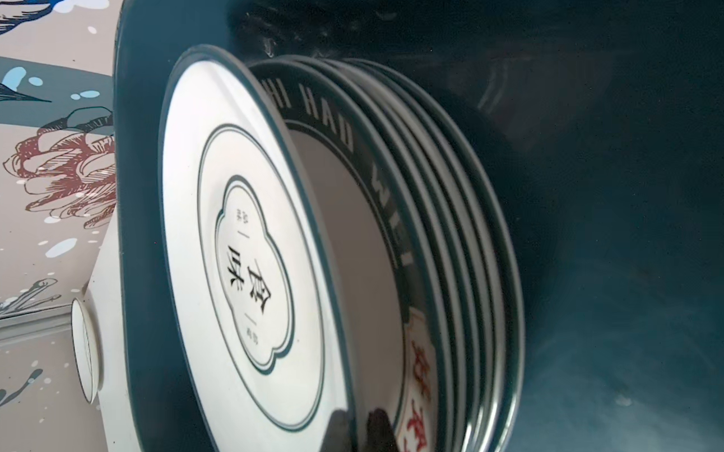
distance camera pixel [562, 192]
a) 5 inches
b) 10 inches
a
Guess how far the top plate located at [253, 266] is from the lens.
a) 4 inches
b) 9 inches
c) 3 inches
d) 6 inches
d
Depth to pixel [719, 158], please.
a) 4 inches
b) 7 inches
a
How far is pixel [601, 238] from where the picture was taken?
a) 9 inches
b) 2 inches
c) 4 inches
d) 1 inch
c
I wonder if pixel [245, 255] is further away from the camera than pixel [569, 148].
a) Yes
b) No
a
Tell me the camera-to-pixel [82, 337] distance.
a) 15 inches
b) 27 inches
b
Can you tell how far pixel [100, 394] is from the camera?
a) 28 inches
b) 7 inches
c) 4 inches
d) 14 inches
a
